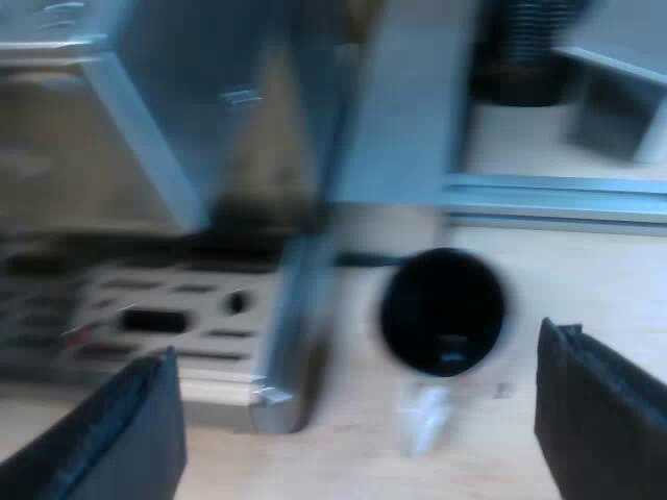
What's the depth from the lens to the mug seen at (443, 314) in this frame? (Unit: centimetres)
Maybe 43.0 centimetres.
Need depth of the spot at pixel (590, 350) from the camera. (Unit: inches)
3.7 inches, roughly.
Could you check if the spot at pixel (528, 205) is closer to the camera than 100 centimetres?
yes
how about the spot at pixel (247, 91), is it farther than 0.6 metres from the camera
no
